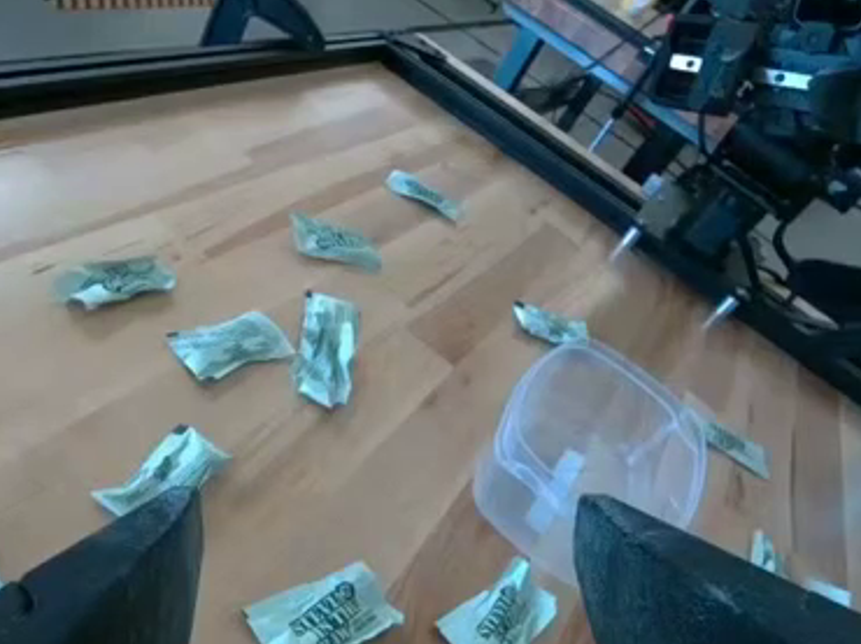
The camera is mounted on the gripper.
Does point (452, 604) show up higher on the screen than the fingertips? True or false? false
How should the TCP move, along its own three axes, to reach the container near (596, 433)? right by 13.6 cm; down by 10.4 cm; forward by 29.1 cm
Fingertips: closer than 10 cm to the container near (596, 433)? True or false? false
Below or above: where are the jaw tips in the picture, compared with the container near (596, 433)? below
